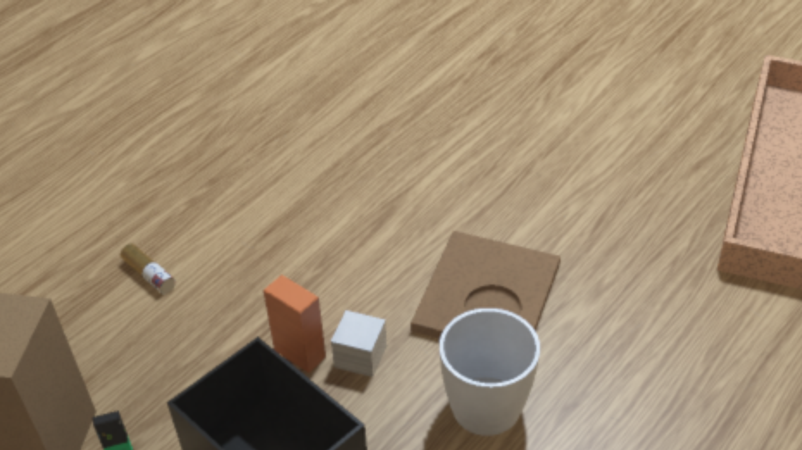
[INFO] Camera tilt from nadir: 45°
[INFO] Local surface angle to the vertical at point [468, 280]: 89°
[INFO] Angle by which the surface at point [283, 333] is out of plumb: 0°
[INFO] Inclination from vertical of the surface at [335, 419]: 0°
